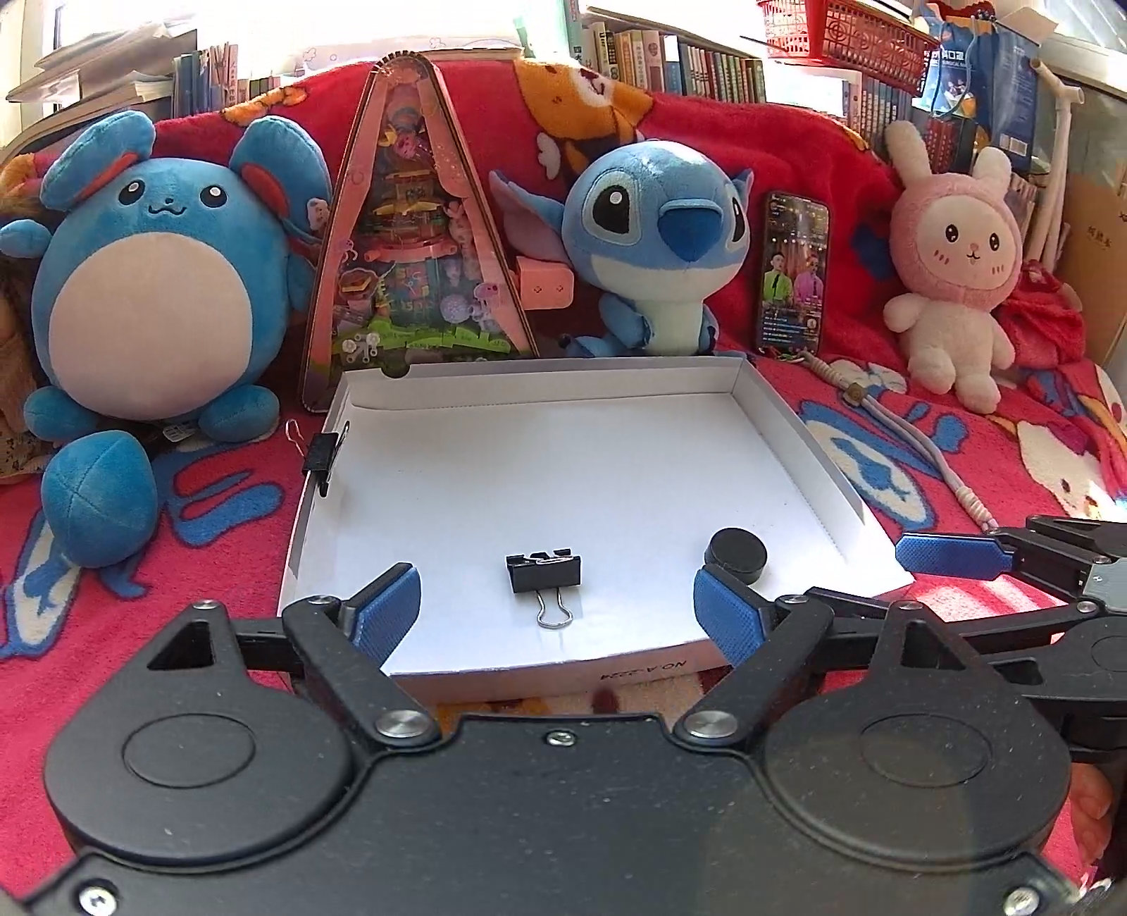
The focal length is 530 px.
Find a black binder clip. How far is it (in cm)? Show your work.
Position in the image: (542, 571)
Opposite edges: (542, 551), (551, 629)
Apparent size = √((551 - 542)² + (629 - 551)²) = 79 px
True size ≈ 3.7 cm
Distance from the camera = focal length · true size / apparent size = 530 · 3.7 / 79 = 24.8 cm
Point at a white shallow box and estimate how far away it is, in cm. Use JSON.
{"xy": [463, 466], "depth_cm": 31.3}
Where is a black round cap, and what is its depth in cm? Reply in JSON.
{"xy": [737, 552], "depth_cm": 26.2}
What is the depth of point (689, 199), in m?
0.313
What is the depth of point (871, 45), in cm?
37.5
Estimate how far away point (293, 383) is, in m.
0.354
